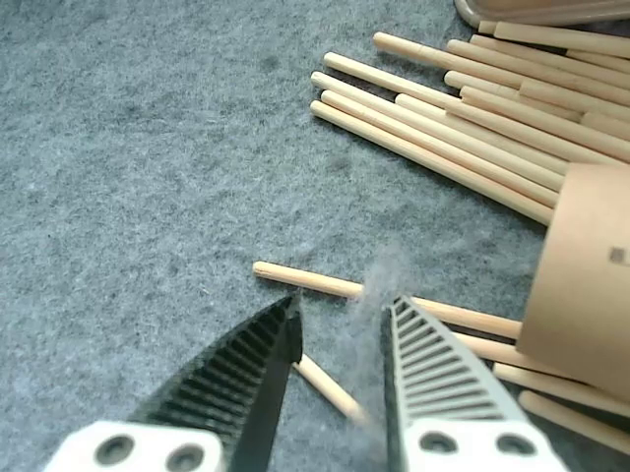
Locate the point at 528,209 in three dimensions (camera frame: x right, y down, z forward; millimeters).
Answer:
(72, -9, 151)

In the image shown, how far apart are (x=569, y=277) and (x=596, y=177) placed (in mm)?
26

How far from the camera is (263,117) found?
191mm

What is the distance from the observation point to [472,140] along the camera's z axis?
0.16 meters

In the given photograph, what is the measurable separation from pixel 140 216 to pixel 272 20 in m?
0.11

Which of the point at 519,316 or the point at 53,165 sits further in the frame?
the point at 53,165

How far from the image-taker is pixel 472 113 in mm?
162

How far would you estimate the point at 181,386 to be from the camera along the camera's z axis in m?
0.09

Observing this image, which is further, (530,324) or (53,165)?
(53,165)

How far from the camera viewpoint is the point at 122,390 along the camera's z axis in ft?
0.56

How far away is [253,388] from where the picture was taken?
9.3cm

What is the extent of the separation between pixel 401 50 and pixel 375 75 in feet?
0.05

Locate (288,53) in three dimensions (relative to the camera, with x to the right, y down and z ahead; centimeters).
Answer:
(-1.1, -8.1, 19.9)

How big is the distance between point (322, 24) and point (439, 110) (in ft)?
0.23

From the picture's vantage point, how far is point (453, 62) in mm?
171

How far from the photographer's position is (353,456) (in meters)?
0.14

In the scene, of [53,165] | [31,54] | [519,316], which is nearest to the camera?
[519,316]

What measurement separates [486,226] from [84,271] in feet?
0.53

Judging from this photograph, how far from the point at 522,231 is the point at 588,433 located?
2.54 inches

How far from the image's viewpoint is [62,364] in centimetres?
17.8

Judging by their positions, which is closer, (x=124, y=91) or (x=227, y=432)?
(x=227, y=432)

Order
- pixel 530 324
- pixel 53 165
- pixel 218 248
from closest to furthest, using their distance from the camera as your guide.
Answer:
1. pixel 530 324
2. pixel 218 248
3. pixel 53 165

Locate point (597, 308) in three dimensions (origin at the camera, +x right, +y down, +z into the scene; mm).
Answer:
(61, 16, 96)
